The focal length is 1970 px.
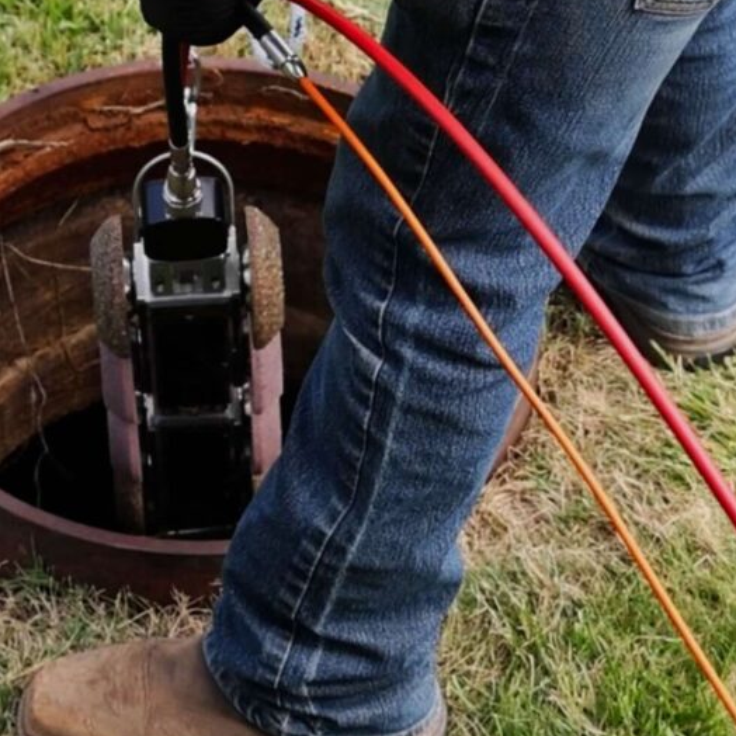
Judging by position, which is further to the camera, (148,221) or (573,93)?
(148,221)

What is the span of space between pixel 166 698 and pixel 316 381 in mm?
456

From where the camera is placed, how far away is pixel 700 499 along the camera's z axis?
2709mm

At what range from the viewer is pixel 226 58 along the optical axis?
2.93 m

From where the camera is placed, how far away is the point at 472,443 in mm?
2091

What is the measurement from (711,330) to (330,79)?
67 cm

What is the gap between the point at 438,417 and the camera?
205cm

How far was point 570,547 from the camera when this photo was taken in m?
2.65

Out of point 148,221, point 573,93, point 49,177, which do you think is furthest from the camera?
point 49,177

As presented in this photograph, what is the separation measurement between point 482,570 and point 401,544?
500 mm

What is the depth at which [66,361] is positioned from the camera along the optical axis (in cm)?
321

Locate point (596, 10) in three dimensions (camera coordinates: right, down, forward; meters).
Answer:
(0.21, -0.33, 1.81)

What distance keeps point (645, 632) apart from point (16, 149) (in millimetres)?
1107

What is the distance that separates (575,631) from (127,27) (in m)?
1.35

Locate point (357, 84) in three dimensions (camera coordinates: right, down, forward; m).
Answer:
(-0.02, -0.42, 2.93)

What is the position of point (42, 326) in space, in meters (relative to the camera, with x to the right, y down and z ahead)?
(-0.51, -0.07, 3.13)

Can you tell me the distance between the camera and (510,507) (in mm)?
2706

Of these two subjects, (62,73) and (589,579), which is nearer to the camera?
(589,579)

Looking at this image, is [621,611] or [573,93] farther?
[621,611]

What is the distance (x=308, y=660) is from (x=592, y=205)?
62 cm

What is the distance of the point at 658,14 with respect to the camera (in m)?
1.86

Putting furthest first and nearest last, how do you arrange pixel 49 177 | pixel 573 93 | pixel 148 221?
pixel 49 177, pixel 148 221, pixel 573 93

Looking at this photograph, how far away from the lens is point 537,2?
1.81 meters
